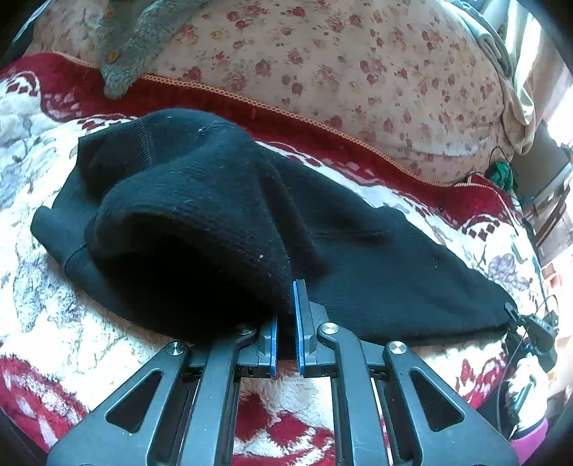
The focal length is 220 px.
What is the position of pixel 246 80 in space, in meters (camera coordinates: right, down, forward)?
(-0.060, -0.249, 0.290)

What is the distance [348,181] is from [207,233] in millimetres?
267

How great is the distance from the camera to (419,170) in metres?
0.430

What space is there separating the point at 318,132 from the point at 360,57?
18.4cm

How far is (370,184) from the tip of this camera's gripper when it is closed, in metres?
0.251

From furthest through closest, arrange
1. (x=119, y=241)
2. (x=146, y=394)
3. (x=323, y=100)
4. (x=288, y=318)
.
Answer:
(x=323, y=100) → (x=288, y=318) → (x=119, y=241) → (x=146, y=394)

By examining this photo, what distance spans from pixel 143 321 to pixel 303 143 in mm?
324

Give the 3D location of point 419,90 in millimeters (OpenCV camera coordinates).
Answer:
(309, -328, 350)

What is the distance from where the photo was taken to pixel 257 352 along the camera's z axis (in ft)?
0.234

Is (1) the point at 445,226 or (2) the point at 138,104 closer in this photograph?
(2) the point at 138,104

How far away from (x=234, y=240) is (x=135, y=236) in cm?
3.9

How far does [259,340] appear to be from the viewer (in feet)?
0.254

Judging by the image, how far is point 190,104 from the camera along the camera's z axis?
0.921 feet

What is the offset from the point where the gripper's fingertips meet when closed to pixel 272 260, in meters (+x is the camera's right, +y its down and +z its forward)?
(-0.004, -0.025, -0.047)

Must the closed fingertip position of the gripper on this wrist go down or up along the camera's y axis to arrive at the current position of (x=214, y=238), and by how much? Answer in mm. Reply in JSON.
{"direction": "up", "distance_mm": 34}

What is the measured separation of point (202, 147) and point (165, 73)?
32.1 cm

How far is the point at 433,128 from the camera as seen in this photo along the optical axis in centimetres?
38.7

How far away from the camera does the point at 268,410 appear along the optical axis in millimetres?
104

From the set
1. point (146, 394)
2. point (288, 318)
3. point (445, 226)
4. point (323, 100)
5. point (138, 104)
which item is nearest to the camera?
point (146, 394)

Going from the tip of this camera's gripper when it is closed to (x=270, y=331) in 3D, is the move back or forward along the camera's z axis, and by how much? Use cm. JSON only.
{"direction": "back", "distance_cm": 5.0}

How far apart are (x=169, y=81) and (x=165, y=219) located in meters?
0.346

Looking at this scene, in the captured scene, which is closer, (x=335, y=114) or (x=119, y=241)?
(x=119, y=241)

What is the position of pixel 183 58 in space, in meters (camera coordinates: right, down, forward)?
(-0.164, -0.287, 0.246)

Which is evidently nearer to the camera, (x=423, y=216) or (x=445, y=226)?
(x=423, y=216)

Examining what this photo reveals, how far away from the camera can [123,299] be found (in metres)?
0.092

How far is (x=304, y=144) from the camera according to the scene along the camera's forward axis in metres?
0.328

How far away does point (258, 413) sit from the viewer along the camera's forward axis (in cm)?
10.1
